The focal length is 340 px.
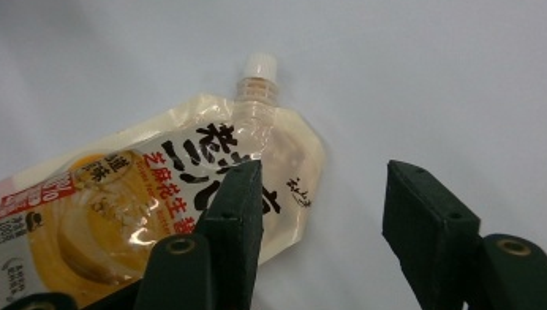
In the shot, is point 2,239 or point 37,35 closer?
point 2,239

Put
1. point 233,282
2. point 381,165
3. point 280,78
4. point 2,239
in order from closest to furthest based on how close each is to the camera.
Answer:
point 233,282
point 2,239
point 381,165
point 280,78

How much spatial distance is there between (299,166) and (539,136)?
5.71 inches

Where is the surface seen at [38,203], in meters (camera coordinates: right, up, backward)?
(-0.093, -0.019, -0.141)

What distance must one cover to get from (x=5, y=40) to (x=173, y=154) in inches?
4.87

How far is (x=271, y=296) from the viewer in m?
0.146

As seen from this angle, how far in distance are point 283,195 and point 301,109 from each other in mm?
57

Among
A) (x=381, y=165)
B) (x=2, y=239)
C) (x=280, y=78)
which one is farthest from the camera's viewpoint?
(x=280, y=78)

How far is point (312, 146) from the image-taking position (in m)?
0.168

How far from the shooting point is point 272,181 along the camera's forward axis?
161 millimetres

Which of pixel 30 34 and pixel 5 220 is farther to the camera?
pixel 30 34

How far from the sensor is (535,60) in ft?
0.699

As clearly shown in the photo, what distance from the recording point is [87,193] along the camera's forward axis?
0.144 meters

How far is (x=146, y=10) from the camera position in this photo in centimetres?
21.6

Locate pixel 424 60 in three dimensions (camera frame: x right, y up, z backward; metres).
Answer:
(0.094, 0.058, -0.209)

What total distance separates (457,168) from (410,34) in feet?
0.313

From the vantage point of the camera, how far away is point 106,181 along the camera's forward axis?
5.87 inches

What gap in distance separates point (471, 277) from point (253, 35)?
0.599 feet

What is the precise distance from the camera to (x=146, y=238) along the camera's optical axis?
0.444 feet

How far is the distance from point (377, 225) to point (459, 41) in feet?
0.460

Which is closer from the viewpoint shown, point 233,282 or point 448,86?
point 233,282

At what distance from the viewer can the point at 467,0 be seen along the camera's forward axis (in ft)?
0.771

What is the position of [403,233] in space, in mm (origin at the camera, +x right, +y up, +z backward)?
(31, -19, -80)
